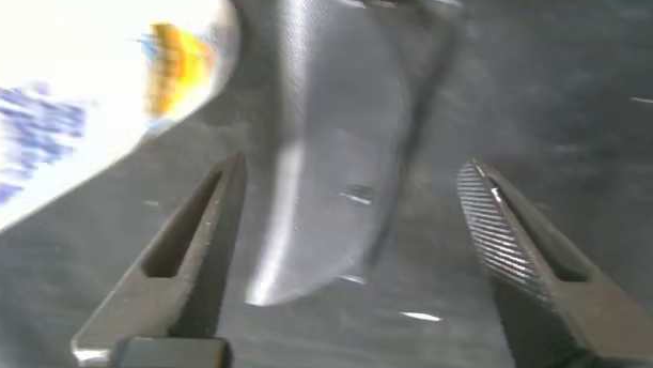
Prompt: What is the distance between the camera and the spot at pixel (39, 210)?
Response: about 24.5 cm

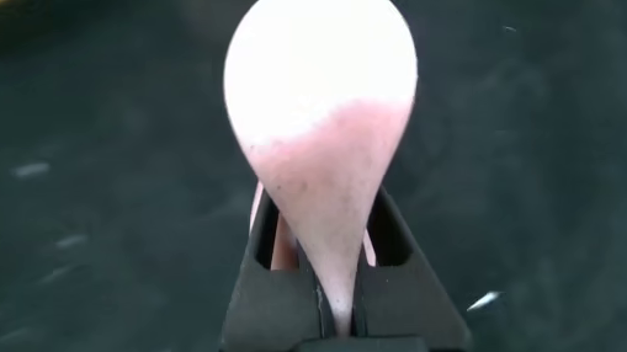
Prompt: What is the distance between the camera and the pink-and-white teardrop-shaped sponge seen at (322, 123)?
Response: about 7.4 cm

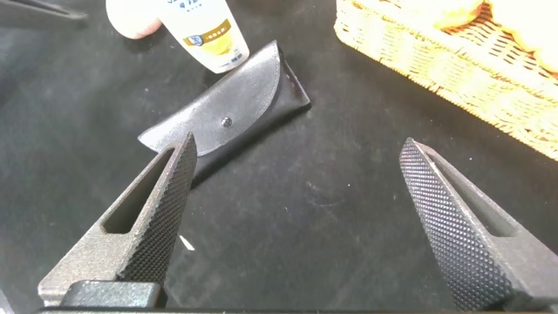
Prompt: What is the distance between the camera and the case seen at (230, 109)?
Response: about 26.9 cm

